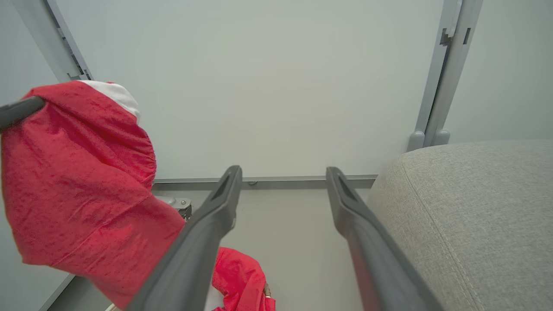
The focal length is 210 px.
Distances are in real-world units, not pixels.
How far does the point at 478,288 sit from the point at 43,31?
0.916 metres

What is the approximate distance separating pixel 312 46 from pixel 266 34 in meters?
0.117

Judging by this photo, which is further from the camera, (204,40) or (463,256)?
(204,40)

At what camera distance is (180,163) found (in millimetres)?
772

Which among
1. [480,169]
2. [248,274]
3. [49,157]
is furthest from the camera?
[248,274]

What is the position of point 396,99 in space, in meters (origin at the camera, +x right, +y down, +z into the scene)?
(0.324, -0.148, 0.563)

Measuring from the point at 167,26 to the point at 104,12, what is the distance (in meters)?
0.166

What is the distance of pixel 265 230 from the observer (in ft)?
2.179

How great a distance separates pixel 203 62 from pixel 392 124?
1.808 feet

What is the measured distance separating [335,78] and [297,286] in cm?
53.2

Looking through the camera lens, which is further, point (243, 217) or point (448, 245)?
point (243, 217)

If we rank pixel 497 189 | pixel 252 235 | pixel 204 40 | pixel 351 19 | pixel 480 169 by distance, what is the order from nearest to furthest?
pixel 497 189
pixel 480 169
pixel 351 19
pixel 204 40
pixel 252 235

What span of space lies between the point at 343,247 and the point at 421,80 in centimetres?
48.3

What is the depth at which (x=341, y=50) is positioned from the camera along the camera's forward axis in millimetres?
516

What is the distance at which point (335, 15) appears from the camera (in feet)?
1.569

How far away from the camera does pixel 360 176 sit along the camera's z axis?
28.01 inches

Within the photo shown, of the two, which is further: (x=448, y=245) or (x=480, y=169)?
(x=480, y=169)

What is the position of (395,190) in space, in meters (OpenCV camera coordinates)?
(0.188, 0.057, 0.332)

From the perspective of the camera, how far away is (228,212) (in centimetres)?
8.6

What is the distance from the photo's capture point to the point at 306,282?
0.518 m

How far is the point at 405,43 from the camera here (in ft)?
1.610

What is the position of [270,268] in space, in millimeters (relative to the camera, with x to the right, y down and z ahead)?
(-14, 301, 559)

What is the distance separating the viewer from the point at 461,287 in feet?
0.634
